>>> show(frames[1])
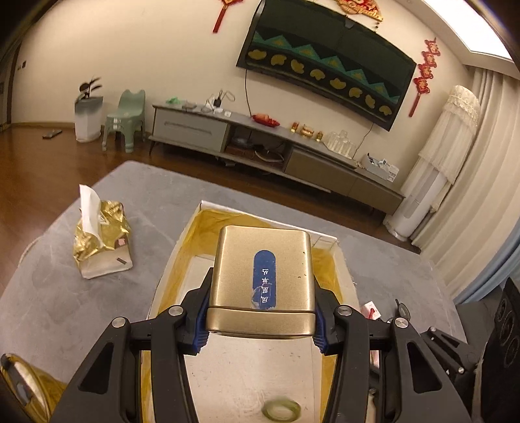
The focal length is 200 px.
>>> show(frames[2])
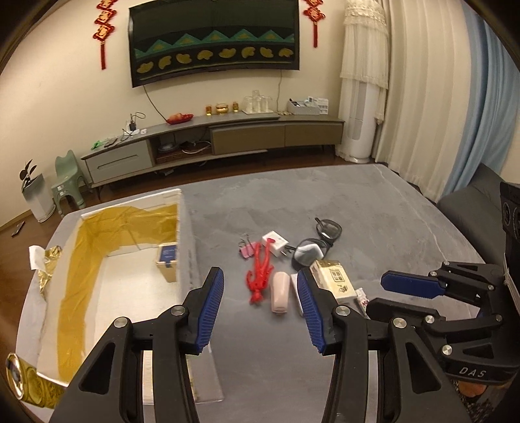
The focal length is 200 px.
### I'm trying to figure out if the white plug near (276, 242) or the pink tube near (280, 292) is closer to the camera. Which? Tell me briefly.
Closer: the pink tube

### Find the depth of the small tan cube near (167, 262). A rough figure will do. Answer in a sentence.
It's roughly 286 mm from the lens.

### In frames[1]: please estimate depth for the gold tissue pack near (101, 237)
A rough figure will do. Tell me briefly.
Approximately 225 mm.

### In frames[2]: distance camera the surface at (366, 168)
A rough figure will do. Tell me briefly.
Roughly 662 mm from the viewpoint.

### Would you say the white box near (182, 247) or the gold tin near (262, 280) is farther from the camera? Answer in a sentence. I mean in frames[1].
It's the white box.

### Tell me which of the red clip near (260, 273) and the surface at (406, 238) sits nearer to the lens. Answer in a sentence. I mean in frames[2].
The red clip near (260, 273) is closest.

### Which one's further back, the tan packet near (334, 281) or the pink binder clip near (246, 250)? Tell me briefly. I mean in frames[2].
Probably the pink binder clip.

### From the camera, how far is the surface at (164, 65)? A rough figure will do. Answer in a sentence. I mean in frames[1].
I'd estimate 1216 mm.

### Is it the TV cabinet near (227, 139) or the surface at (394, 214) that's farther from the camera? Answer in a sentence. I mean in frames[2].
I'd go with the TV cabinet near (227, 139).

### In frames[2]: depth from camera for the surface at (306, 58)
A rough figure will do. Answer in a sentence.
It's about 1399 mm away.

